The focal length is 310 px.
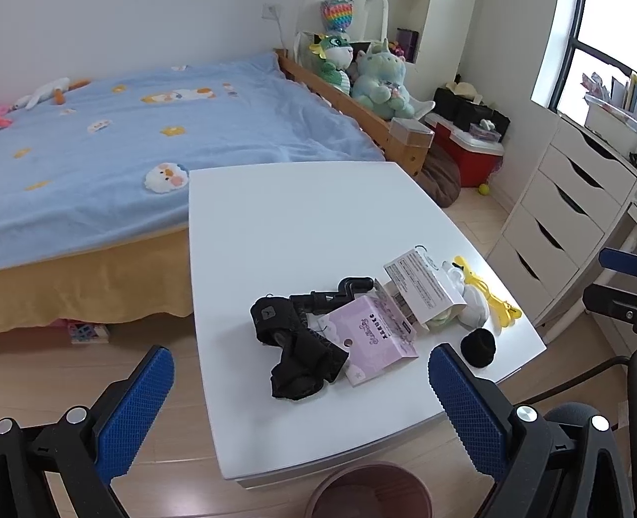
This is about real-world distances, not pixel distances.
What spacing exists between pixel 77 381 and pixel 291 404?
2.398 ft

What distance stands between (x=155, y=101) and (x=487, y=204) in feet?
5.47

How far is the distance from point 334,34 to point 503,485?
146.4 centimetres

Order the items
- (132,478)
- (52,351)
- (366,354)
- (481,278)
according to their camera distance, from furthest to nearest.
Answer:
(52,351), (132,478), (481,278), (366,354)

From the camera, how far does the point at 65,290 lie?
0.46 m

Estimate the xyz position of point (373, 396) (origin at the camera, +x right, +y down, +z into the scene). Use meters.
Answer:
(0.043, 0.106, 0.218)

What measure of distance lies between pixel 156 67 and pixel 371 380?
1.56 metres

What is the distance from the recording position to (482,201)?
5.007ft

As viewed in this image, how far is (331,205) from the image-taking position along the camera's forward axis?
1.269 ft

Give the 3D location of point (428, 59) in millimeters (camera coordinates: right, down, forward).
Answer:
(619, -1095, 1351)

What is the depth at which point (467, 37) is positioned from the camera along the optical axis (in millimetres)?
1376

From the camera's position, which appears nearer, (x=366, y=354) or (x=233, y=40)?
(x=366, y=354)

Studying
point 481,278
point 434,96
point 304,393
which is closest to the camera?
point 304,393

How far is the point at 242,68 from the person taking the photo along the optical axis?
114.9 cm

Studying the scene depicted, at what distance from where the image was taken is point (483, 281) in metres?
0.31

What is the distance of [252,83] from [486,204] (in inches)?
52.74

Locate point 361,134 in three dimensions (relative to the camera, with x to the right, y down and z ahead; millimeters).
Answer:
(95, -271, 625)

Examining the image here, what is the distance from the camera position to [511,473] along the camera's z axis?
0.04 meters

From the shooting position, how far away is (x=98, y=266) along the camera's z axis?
44.9 centimetres

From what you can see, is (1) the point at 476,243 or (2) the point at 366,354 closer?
(2) the point at 366,354

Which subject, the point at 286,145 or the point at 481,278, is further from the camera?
the point at 286,145

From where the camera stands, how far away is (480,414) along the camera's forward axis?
0.229ft

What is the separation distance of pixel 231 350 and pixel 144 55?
150.9cm
